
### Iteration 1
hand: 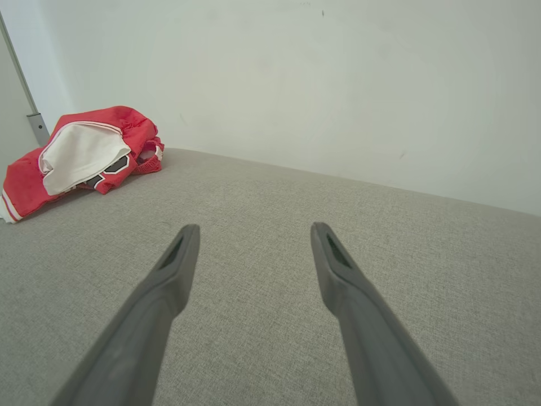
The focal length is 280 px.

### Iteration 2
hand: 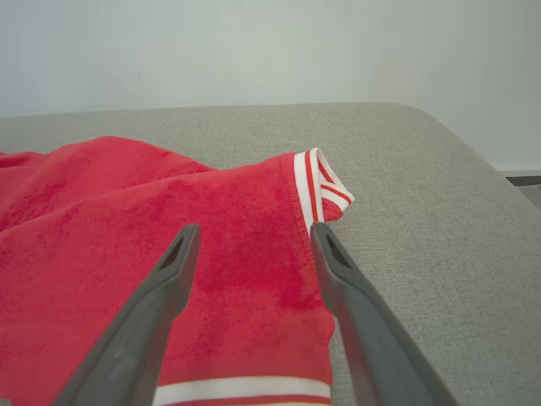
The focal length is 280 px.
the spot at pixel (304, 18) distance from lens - 527 mm
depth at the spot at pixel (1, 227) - 198 mm
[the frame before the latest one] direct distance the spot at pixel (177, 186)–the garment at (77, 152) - 154 mm
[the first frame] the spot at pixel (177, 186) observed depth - 409 mm
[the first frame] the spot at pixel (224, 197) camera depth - 371 mm
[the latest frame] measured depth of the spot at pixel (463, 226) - 244 mm
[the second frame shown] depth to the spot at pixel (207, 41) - 532 mm
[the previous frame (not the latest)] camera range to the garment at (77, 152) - 401 mm
